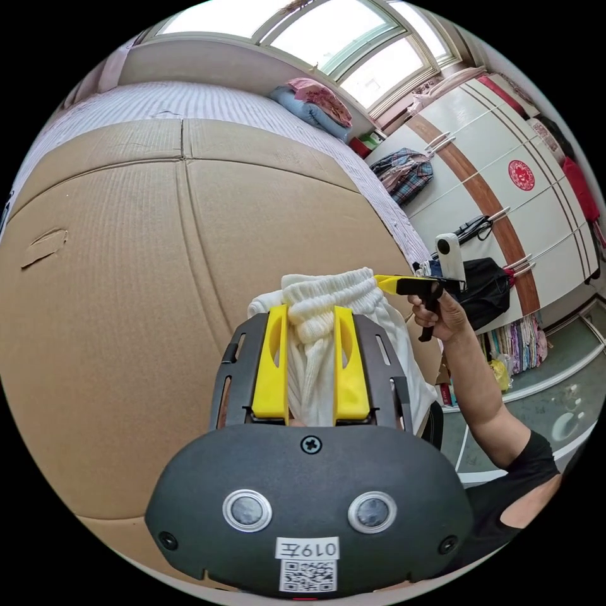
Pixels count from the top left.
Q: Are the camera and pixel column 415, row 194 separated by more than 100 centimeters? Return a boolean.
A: True
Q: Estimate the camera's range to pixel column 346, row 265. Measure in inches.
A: Depth: 17.5 inches.
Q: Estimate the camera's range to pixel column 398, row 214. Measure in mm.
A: I'd estimate 1206 millimeters.
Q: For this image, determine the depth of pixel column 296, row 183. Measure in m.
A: That's 0.474 meters.
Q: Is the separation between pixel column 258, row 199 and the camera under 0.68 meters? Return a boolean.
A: True
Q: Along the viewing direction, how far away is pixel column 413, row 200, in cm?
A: 191.7 centimeters, roughly.
